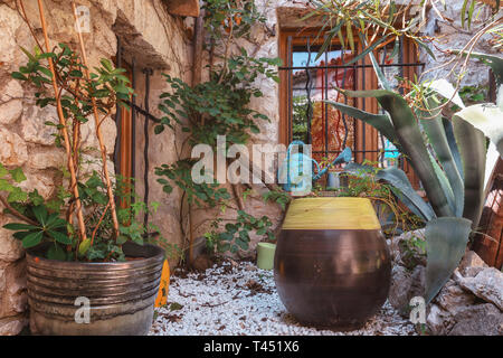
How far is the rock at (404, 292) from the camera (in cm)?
131.2
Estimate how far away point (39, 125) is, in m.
1.00
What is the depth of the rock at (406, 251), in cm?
133.4
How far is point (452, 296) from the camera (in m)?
1.09
